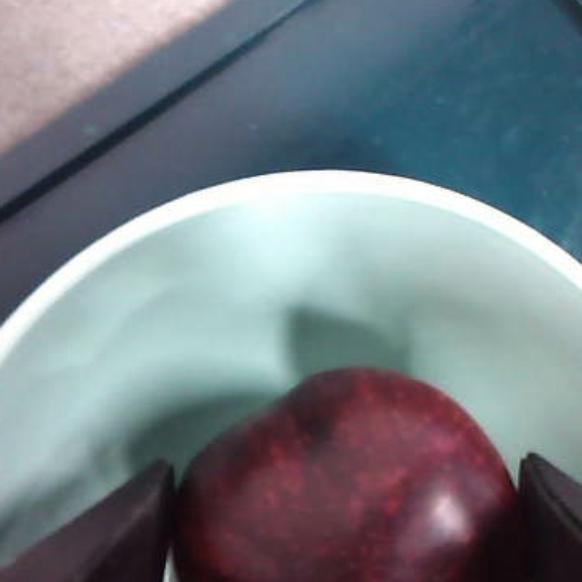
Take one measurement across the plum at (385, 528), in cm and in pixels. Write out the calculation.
Actual span: about 5.1 cm
Opposite edges: (174, 528), (523, 528)
Span in pixels = 523 - 174 = 349 px
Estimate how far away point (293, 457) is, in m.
0.103
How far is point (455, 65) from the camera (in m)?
0.187
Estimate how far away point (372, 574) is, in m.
0.094
